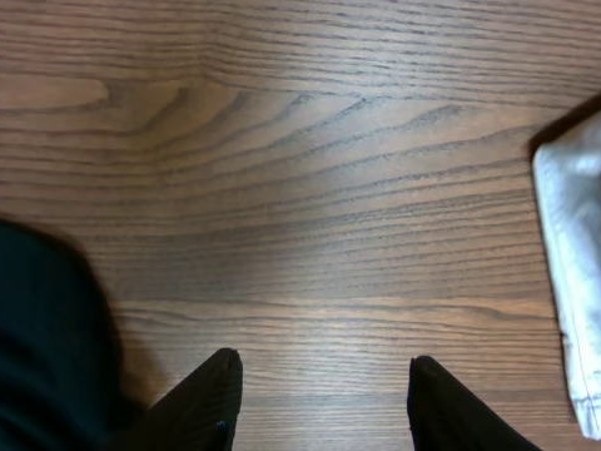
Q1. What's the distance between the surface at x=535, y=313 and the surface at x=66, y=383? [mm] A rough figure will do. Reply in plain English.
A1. I get 293 mm.

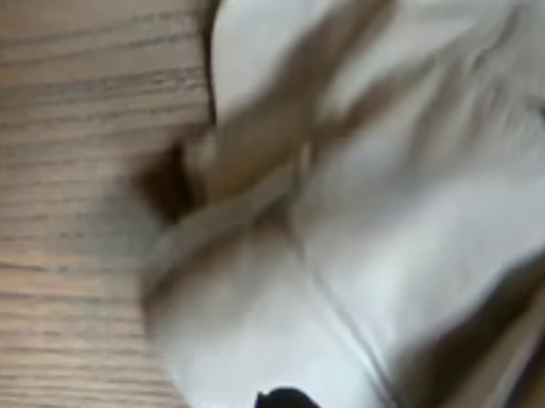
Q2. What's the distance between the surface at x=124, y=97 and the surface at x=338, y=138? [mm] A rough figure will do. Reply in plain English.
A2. I get 57 mm.

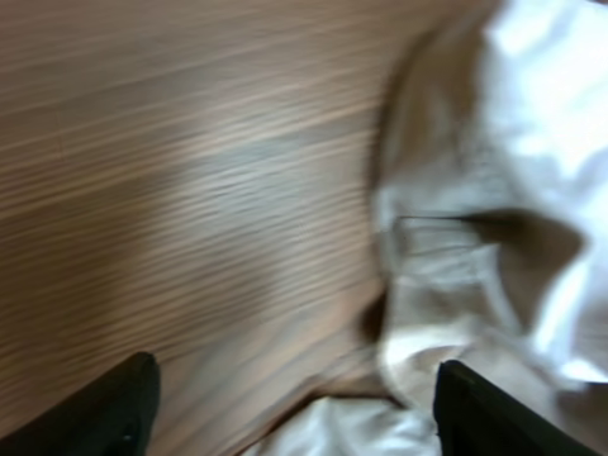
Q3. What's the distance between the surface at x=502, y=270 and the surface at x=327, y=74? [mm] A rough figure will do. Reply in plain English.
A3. I get 147 mm.

